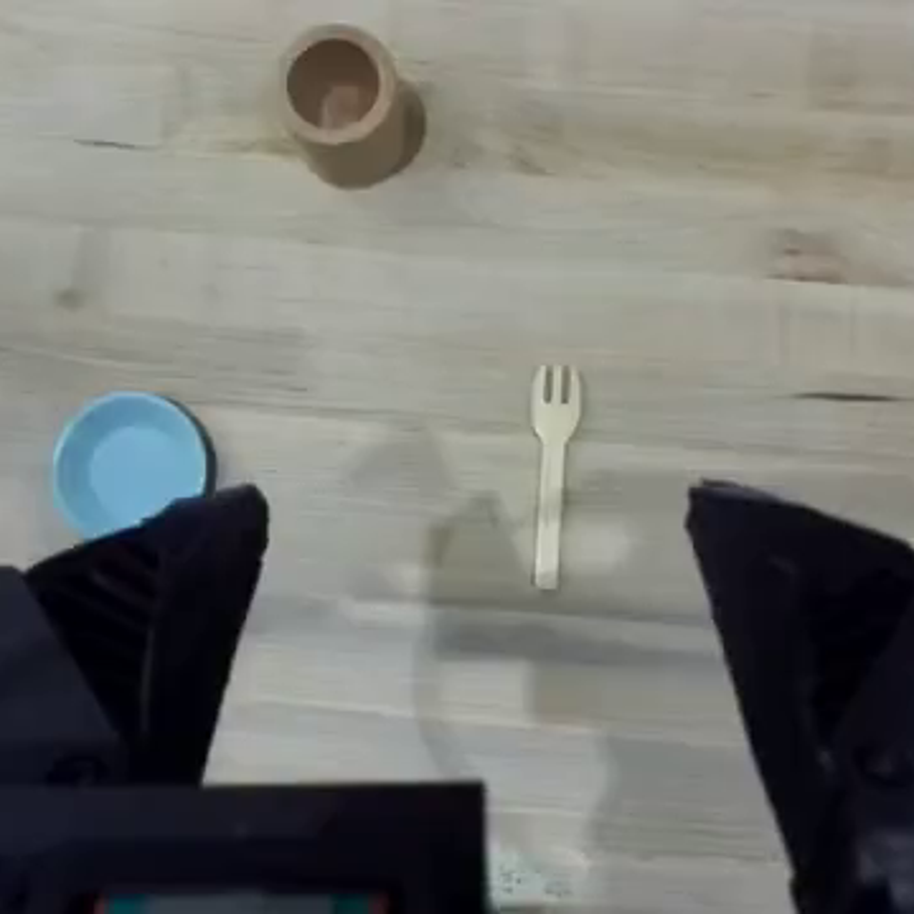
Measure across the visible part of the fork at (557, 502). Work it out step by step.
True size ≈ 11.2 cm
Edges: (557, 366), (557, 587)
Size in pixels = 587 - 366 = 221 px
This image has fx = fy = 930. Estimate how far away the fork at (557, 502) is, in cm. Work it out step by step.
Depth = focal length * true size / size in pixels = 930 * 11.2 / 221 = 47.1 cm
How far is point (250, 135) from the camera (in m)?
0.492
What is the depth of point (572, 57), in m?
0.490
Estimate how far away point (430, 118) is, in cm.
48.9
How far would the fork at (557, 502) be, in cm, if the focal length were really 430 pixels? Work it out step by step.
Depth = focal length * true size / size in pixels = 430 * 11.2 / 221 = 21.8 cm
